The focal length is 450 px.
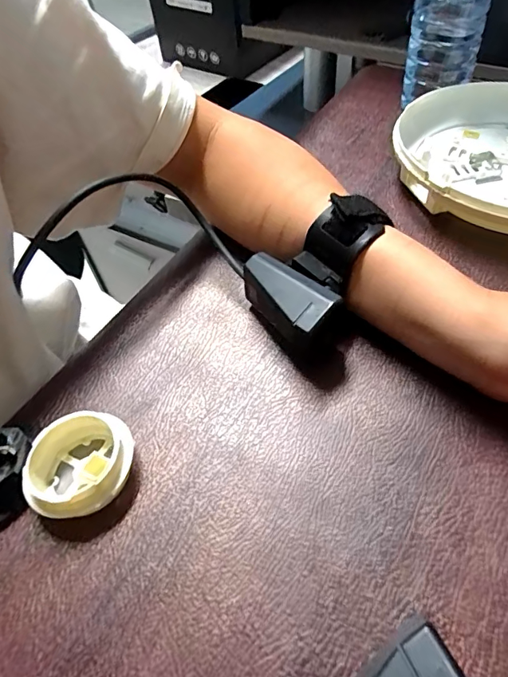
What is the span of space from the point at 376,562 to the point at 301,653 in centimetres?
4.4

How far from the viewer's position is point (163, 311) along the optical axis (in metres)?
0.307

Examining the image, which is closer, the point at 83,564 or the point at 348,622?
the point at 348,622

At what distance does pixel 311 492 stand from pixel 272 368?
0.072m

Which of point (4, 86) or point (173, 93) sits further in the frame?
point (173, 93)

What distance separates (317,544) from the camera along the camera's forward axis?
0.714 ft

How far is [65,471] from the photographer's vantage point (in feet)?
0.817

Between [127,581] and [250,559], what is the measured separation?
0.052m

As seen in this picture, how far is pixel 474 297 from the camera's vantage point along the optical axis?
21.8 cm

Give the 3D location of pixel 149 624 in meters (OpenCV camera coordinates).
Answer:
(-0.040, 0.113, 0.210)

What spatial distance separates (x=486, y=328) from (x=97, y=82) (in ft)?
0.809

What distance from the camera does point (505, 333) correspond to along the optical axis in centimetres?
20.4

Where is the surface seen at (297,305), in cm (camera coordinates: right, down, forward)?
(2.5, -2.0, 24.8)

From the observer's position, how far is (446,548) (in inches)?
8.26

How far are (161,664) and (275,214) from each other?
22.0 cm

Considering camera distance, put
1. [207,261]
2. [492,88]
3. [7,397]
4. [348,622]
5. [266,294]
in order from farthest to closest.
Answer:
[492,88] > [207,261] > [7,397] > [266,294] > [348,622]

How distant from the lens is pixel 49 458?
247mm

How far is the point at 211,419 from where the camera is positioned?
0.849ft

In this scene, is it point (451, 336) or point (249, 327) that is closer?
point (451, 336)

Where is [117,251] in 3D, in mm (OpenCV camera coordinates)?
(-280, -187, 961)

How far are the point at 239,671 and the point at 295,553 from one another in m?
0.044

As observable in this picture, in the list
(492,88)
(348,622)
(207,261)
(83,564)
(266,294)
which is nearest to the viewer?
(348,622)

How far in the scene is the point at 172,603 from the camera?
0.213 m
